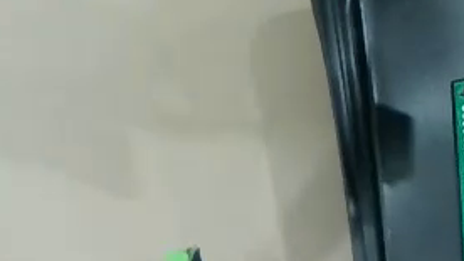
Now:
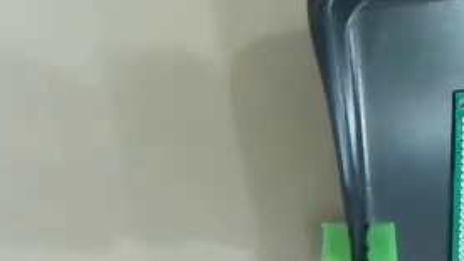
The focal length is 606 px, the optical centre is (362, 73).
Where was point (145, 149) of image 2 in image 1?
[137, 48]
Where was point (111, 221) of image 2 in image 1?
[105, 115]
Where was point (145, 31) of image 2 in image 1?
out of view
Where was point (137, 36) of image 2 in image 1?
out of view
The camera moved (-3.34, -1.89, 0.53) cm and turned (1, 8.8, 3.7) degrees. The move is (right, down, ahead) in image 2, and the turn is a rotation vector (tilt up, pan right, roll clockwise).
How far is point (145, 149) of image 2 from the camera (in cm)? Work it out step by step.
Match in image 1: (137, 48)
Lens distortion: too large to triangulate
Depth ≈ 14.9 cm
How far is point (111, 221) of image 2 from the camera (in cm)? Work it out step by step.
Match in image 1: (105, 115)
Lens distortion: too large to triangulate
Depth ≈ 15.2 cm
